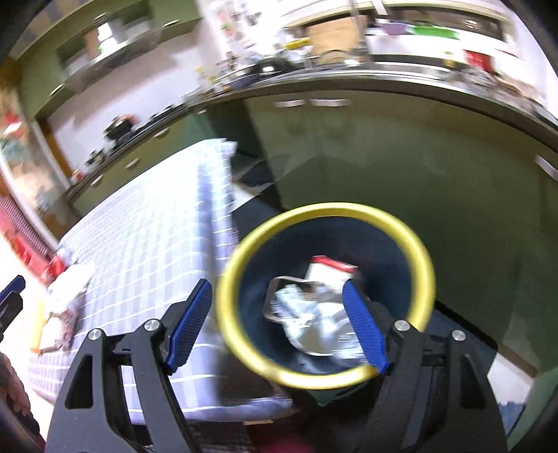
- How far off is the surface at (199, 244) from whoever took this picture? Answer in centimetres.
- approx. 24.4 centimetres
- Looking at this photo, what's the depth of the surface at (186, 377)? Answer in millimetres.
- approx. 127 millimetres
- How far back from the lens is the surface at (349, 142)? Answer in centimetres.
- approx. 56.5 centimetres
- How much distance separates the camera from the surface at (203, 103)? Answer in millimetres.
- approx. 1186 millimetres
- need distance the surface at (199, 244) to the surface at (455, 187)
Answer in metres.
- approx. 0.532 metres
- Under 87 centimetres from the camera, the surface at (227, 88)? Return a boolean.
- false
